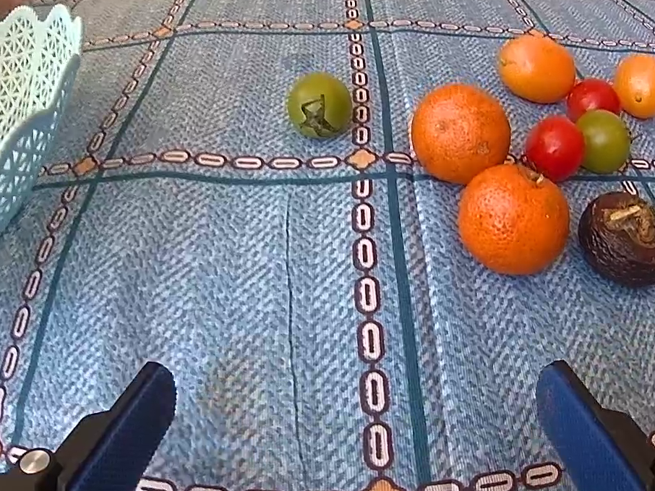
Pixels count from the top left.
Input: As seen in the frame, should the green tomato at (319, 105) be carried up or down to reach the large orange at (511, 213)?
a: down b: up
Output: a
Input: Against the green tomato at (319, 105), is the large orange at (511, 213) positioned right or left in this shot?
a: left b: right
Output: b
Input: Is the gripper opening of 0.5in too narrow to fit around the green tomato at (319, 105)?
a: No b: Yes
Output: b
